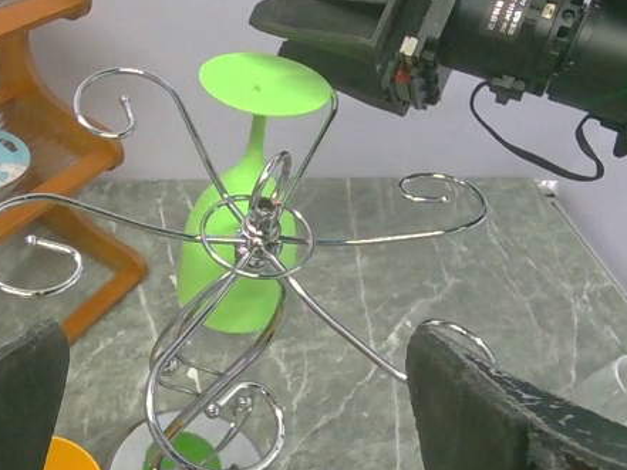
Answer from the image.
Question: Need to know if pixel [236, 189] is further from the camera than pixel [418, 359]. Yes or no?
Answer: Yes.

Question: I'd like the distance from the camera to pixel [317, 80]. Report lengths in inches.
Answer: About 14.1 inches.

Question: Identify the one closer to the camera: pixel [303, 200] or pixel [134, 320].
Answer: Pixel [134, 320].

